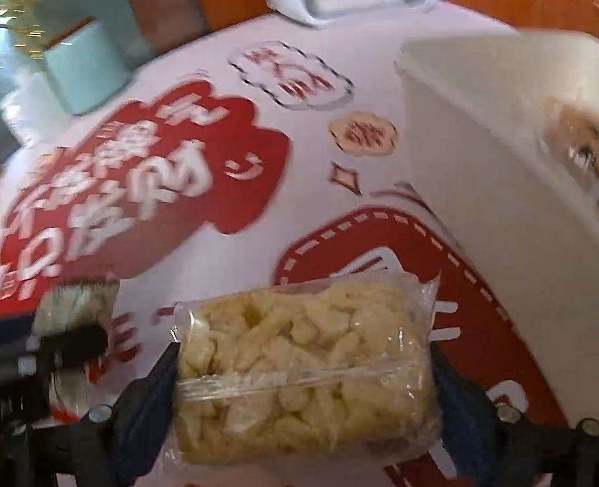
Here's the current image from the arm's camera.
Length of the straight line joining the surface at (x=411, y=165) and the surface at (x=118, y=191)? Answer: 9.0 in
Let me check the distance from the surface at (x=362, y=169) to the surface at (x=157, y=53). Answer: 19.7 in
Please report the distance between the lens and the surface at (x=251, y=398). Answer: 3.3 in
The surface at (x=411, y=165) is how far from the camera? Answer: 6.9 in
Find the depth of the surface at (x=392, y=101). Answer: 10.0 in
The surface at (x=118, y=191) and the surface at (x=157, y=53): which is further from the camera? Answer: the surface at (x=157, y=53)
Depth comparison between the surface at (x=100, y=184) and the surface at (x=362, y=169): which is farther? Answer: the surface at (x=100, y=184)
